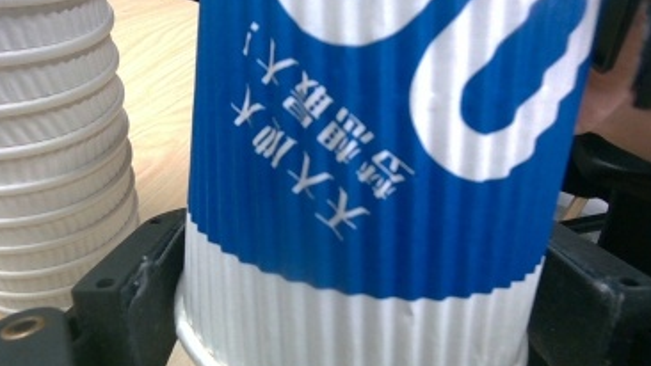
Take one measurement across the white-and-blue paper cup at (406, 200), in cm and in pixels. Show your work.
Actual size: about 5.7 cm
Opposite edges: (190, 183), (552, 212)
Size in the image = sqrt((552 - 190)^2 + (212 - 183)^2) = 363 px
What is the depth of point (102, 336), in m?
0.064
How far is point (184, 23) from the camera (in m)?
0.462
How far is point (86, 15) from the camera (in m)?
0.117
